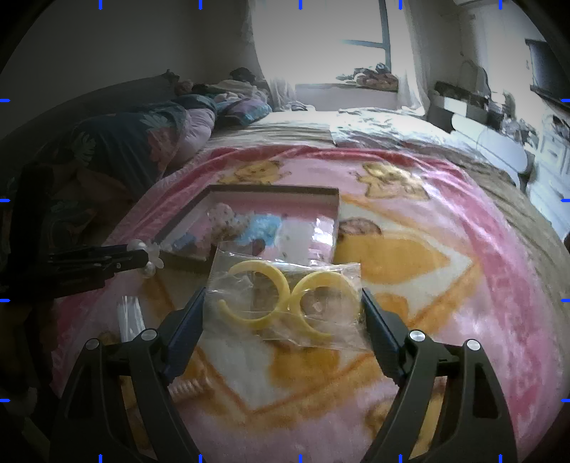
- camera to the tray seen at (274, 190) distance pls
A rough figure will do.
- 18 inches
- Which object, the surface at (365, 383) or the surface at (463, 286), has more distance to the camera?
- the surface at (463, 286)
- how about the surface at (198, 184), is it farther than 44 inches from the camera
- no
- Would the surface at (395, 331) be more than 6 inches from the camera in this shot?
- no
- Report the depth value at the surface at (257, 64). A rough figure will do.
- 83 inches
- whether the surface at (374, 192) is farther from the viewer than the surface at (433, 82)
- no
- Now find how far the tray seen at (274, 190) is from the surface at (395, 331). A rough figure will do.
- 16 inches
